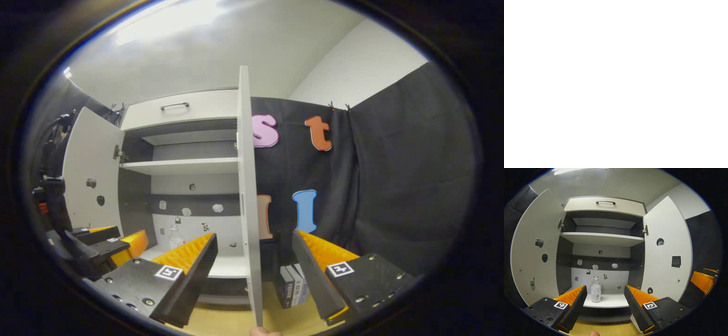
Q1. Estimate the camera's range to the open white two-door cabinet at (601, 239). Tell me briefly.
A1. The depth is 18.0 inches.

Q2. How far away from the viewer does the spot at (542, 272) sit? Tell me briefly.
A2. About 7.6 inches from the camera.

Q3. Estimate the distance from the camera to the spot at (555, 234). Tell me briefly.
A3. Looks like 11.5 inches.

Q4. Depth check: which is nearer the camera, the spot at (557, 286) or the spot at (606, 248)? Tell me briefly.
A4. It's the spot at (557, 286).

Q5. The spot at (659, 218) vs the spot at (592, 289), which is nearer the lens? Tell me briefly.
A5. Pretty sure it's the spot at (659, 218).

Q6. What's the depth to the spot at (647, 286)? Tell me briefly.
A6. It's roughly 12.5 inches from the lens.

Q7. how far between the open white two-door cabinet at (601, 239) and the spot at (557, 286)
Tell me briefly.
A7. Just about 16.5 inches.

